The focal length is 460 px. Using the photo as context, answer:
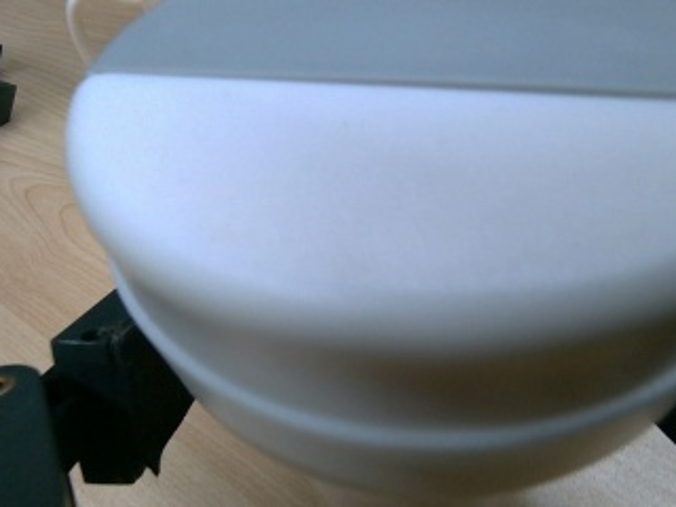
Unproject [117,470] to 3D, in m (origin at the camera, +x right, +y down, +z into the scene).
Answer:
(-0.033, 0.033, 0.071)

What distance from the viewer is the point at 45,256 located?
0.206 meters

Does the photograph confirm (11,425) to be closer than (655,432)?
Yes

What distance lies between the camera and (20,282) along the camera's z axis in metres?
0.198

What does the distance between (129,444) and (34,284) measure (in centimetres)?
15.8

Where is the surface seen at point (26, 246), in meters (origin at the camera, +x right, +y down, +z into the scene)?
(-0.137, -0.003, 0.212)

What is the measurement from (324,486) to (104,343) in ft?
0.292

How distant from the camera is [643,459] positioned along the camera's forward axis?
122 millimetres

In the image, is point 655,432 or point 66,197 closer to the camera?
point 655,432

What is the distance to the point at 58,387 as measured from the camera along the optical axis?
0.067 m

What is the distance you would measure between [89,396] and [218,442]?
84 millimetres

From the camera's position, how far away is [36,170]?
24.9 cm

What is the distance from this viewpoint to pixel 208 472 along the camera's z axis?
0.138m

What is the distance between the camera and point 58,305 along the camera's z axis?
187 millimetres

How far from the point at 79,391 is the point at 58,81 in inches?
12.23

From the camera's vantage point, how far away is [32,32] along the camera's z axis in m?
0.366
